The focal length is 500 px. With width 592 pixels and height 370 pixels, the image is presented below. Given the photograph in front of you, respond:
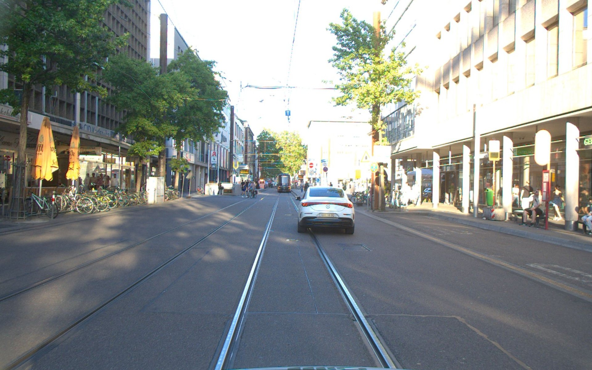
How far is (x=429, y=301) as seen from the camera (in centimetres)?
683

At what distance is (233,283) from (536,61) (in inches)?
660

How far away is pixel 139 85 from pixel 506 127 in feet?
66.6

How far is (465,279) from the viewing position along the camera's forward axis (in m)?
8.64

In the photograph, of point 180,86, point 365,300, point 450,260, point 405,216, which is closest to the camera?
point 365,300

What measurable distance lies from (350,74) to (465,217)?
12.9 metres

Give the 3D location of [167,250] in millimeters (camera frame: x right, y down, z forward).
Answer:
(-3024, 1483, 11323)

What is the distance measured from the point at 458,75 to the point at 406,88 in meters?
3.35

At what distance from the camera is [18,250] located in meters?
10.5

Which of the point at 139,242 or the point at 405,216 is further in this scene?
the point at 405,216

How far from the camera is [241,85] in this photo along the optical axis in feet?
113

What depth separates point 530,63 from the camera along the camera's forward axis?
2108 cm

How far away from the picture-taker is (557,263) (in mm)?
10604

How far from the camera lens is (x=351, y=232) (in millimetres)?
15607

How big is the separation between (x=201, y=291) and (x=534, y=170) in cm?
2554

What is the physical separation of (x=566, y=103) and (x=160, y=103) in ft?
67.8

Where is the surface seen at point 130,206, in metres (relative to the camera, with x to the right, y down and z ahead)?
(-9.40, 1.30, 27.46)

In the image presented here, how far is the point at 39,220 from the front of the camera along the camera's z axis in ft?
57.6

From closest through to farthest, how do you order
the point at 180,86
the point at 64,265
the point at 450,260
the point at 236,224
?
the point at 64,265, the point at 450,260, the point at 236,224, the point at 180,86

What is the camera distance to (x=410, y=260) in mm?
10557

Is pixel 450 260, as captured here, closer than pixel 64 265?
No

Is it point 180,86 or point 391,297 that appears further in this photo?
point 180,86

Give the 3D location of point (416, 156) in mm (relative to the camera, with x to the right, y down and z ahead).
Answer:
(8805, -1846, 37802)
